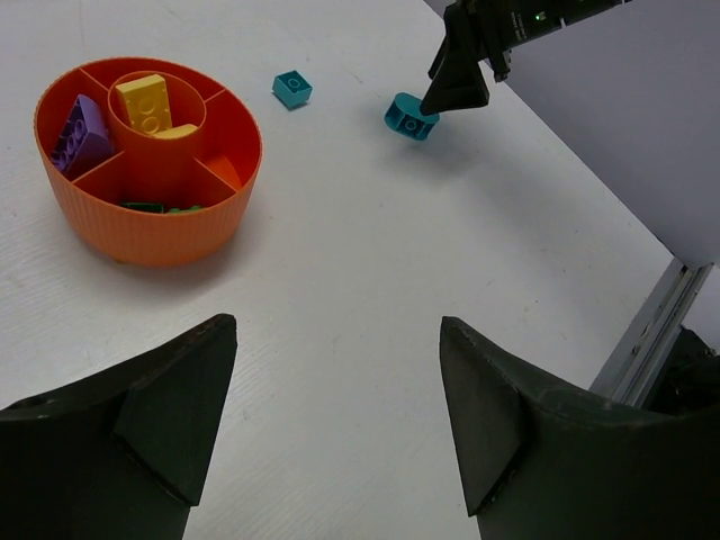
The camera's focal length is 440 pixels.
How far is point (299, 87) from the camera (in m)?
0.52
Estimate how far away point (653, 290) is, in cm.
61.1
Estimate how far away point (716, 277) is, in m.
0.68
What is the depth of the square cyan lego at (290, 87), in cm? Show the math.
Real size: about 4.1 cm
Endpoints: (279, 75), (304, 103)
Apparent size = sqrt((304 - 279)^2 + (103 - 75)^2) = 38 px
Distance from the camera = focal length * real size / apparent size = 440 * 4.1 / 38 = 47.5 cm
